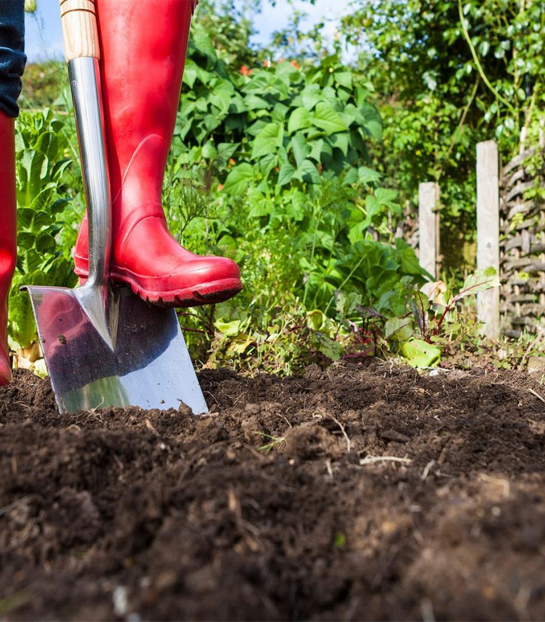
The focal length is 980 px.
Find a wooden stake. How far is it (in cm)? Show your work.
Location: (488, 234)
Endpoints: (486, 141), (491, 338)
Size in pixels = sqrt((491 - 486)^2 + (338 - 141)^2) = 197 px
Actual size ≈ 71.9 cm
Depth = focal length * actual size / size in pixels = 980 * 71.9 / 197 = 357.7 cm
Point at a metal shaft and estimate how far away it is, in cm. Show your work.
Location: (94, 163)
Endpoints: (85, 56), (103, 284)
Size in pixels = sqrt((103 - 85)^2 + (284 - 56)^2) = 229 px
Actual size ≈ 40.0 cm
Depth = focal length * actual size / size in pixels = 980 * 40.0 / 229 = 171.2 cm
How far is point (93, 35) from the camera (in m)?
1.707
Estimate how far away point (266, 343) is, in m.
2.119
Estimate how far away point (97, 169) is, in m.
1.714
